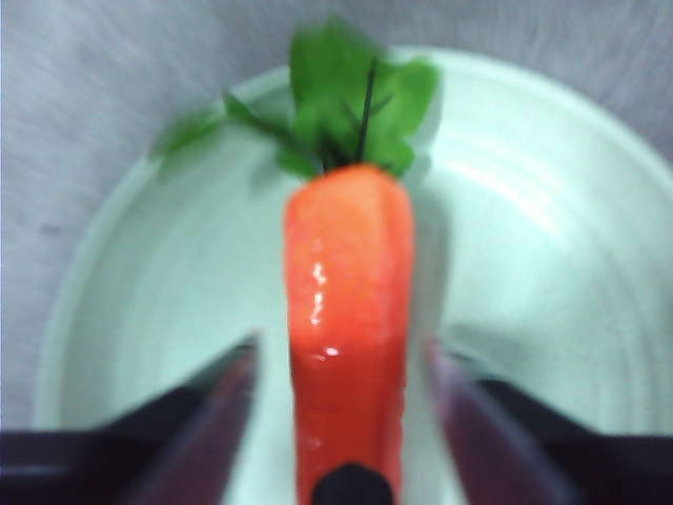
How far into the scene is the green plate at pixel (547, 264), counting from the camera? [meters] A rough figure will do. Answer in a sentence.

From the viewpoint of this photo, the green plate at pixel (547, 264) is 0.15 m away.

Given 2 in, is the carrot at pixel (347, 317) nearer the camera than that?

No

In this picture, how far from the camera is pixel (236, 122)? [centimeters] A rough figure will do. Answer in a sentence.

The depth of pixel (236, 122) is 16 cm.

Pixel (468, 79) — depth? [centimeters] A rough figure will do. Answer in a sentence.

From the viewpoint of this photo, pixel (468, 79) is 15 cm away.

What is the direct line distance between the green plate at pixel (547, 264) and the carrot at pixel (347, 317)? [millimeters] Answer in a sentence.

The estimated distance from the carrot at pixel (347, 317) to the green plate at pixel (547, 264) is 69 mm.

